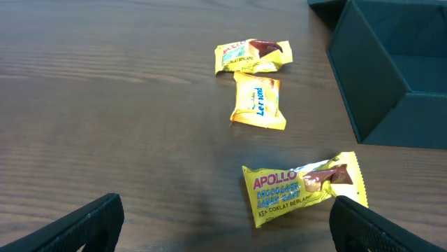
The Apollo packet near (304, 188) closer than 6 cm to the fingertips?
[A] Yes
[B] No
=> B
